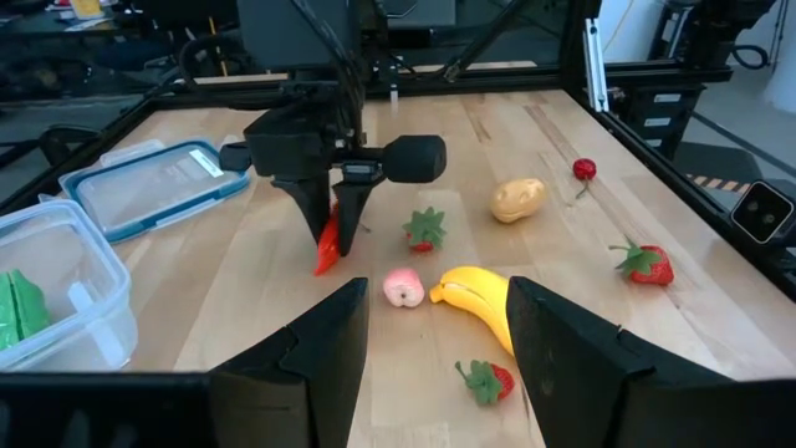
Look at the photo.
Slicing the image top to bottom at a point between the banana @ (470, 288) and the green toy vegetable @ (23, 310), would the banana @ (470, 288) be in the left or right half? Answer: Right
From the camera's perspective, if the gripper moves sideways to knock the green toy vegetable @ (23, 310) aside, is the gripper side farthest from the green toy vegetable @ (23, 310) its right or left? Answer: Right
